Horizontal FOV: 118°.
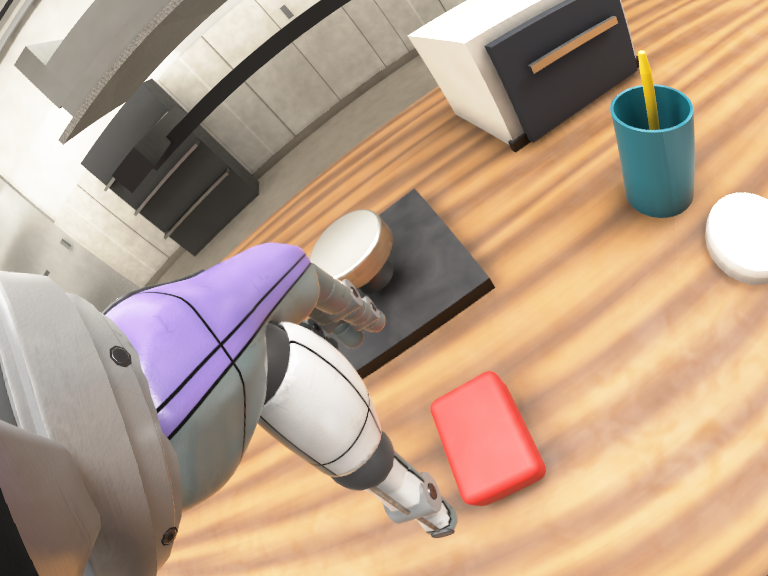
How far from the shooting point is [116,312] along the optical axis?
2.45 inches

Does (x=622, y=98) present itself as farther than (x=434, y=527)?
Yes

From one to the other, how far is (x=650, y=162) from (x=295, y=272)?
0.29m

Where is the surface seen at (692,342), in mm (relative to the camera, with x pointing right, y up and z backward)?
(236, -42, -215)

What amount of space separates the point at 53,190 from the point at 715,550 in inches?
198.87

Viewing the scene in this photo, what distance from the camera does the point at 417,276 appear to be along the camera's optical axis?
39.4 cm

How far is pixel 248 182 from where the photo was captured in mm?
3396

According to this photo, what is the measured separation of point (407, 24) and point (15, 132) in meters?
4.43

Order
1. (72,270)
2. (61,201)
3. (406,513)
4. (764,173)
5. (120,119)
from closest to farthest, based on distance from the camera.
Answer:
(406,513) → (764,173) → (120,119) → (61,201) → (72,270)

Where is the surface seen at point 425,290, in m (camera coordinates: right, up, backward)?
(0.042, -0.003, -0.377)

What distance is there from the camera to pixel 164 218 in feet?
10.69

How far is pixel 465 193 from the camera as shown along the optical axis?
45.2 cm

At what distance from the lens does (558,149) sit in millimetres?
402

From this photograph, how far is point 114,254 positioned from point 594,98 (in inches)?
190.61

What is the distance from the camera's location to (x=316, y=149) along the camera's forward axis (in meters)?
3.26

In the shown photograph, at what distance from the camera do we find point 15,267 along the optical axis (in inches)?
125.66

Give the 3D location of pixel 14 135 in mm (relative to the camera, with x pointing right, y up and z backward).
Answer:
(-4034, 1665, -2392)

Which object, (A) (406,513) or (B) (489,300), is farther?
(B) (489,300)

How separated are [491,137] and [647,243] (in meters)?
0.28

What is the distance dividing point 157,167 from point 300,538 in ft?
7.30

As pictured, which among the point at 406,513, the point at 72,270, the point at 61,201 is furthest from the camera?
the point at 72,270

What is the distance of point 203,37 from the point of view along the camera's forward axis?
105.17 inches

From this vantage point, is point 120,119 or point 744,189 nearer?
point 744,189
